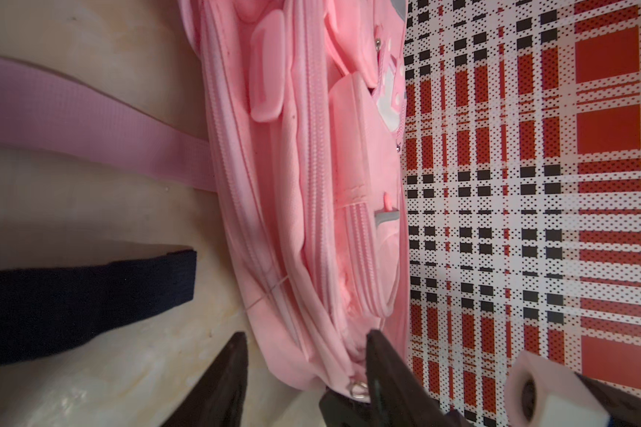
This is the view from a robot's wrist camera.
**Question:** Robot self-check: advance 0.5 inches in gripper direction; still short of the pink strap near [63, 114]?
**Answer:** Yes

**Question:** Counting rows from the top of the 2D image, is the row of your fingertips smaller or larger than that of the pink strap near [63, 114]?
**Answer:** The row number is larger for the fingertips.

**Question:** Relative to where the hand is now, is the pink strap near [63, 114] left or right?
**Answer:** Easy: left.

